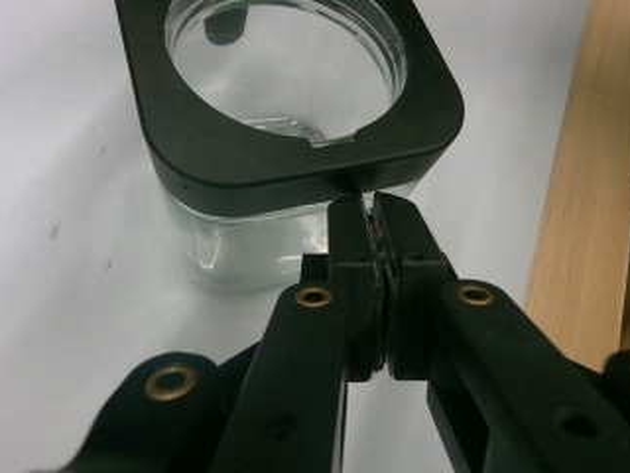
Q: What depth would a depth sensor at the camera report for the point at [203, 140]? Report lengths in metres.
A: Approx. 0.084 m.
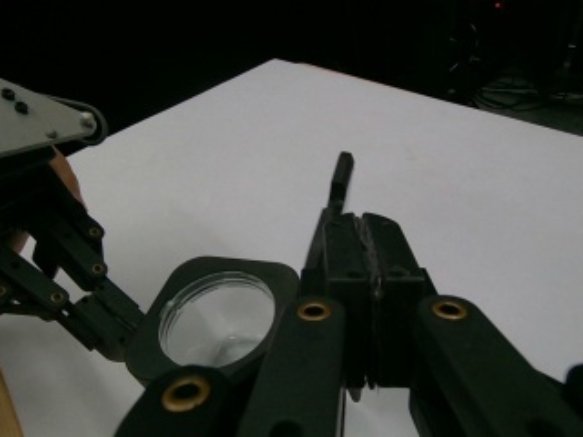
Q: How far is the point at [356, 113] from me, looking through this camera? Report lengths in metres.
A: Approx. 0.484 m.
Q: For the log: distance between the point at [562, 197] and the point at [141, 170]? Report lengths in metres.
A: Approx. 0.429 m.
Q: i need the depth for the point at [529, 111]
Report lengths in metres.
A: Approx. 1.460 m.
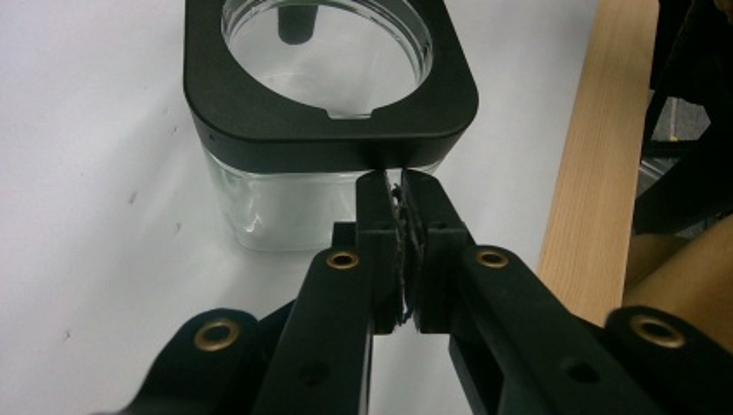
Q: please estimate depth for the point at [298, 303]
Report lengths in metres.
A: Approx. 0.064 m.
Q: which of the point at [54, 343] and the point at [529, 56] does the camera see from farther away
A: The point at [529, 56].
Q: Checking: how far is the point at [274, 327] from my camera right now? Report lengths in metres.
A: Approx. 0.066 m.
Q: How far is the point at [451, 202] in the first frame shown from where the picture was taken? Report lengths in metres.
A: Approx. 0.196 m.
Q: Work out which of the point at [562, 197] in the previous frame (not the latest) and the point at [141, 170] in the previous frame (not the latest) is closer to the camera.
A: The point at [562, 197] in the previous frame (not the latest).
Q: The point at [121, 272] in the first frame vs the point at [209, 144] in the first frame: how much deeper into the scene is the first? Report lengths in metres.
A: Approx. 0.071 m.
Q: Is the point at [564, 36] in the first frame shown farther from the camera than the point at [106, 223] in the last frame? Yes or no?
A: Yes.
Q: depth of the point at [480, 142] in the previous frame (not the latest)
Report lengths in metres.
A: Approx. 0.400 m.
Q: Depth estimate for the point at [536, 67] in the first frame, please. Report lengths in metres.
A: Approx. 0.248 m.
